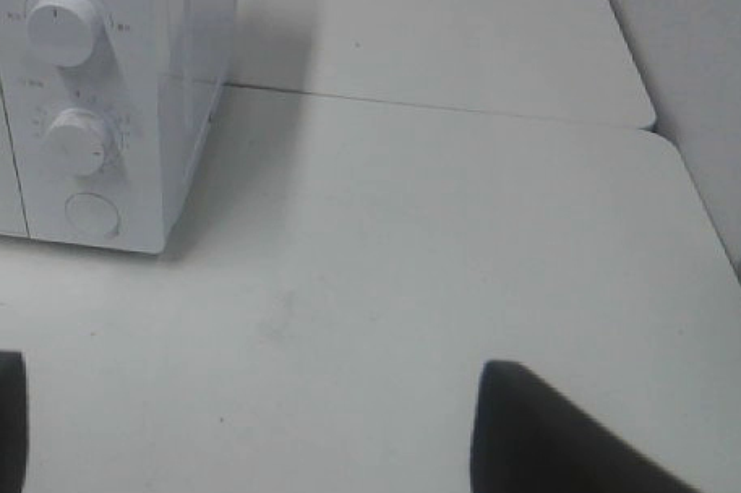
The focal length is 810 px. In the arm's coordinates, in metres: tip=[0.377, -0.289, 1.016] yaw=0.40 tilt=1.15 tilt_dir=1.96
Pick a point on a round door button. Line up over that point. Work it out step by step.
Round door button: pixel (91, 214)
Where the gripper would land: below the picture
Gap right in the picture ≈ -0.094 m
Gap up in the picture ≈ 0.300 m
Picture right, in the arm's axes = (cos(yaw), sin(yaw)) = (cos(0.40), sin(0.40)) = (0.921, 0.389)
Picture up, in the arm's axes = (-sin(yaw), cos(yaw)) = (-0.389, 0.921)
Move = gap right · picture right + gap up · picture up = -0.094 · (0.921, 0.389) + 0.300 · (-0.389, 0.921) = (-0.203, 0.240) m
New position = tip + move = (0.377, -0.289) + (-0.203, 0.240) = (0.174, -0.049) m
Distance to move = √((-0.203)² + 0.240²) = 0.314 m
Lined up before the move (within 0.02 m)? 0.314 ≥ 0.02, so no
